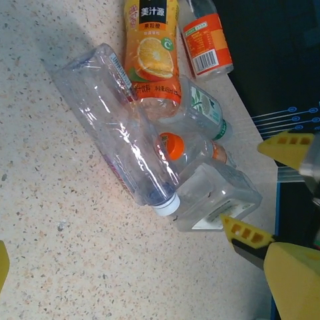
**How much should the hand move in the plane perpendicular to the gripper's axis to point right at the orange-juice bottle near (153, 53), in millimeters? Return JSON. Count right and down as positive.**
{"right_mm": 16, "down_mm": -50}

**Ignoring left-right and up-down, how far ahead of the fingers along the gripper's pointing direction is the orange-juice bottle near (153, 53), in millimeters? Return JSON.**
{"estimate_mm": 212}

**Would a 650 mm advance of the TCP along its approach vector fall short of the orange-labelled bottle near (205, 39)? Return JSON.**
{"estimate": false}

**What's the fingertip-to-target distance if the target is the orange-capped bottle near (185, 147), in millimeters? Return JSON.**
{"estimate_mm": 224}

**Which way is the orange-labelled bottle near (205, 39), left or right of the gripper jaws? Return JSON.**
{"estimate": "right"}

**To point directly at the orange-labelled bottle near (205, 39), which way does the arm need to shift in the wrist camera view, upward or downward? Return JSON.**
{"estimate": "up"}

